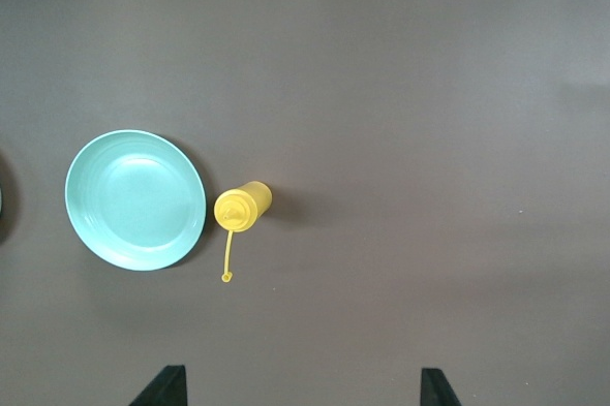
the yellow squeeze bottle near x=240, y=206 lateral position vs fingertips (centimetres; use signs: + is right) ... -9
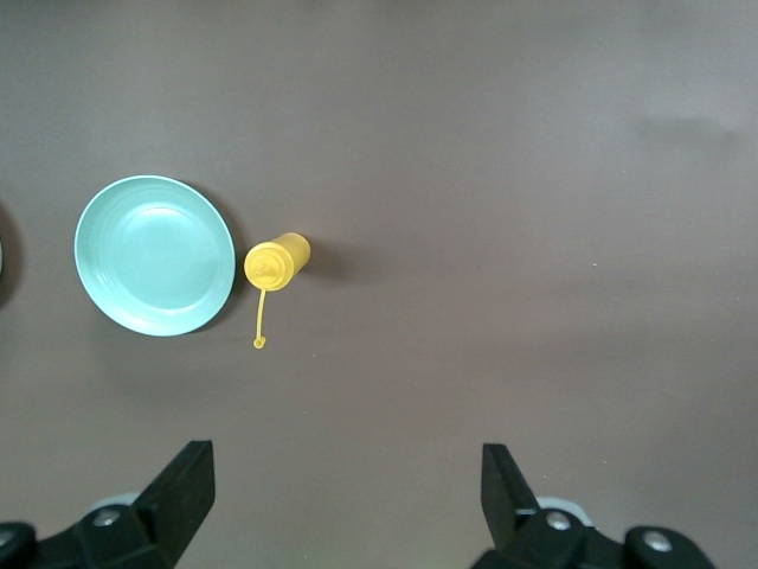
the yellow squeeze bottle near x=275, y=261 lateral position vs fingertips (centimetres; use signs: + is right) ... -9
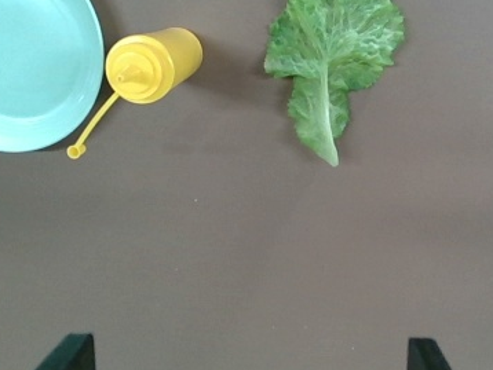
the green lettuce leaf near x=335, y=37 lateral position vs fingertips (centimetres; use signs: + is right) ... 5
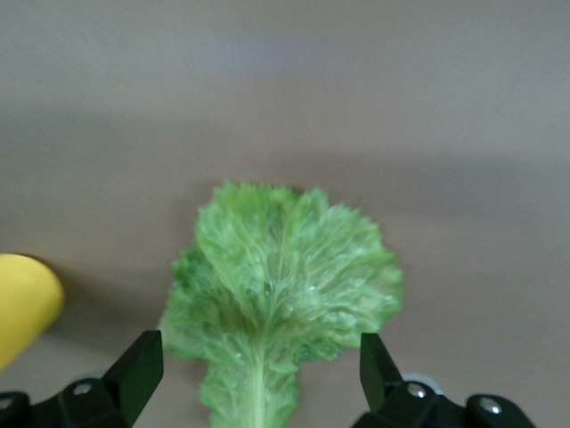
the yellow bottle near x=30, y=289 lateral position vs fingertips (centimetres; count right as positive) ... -12
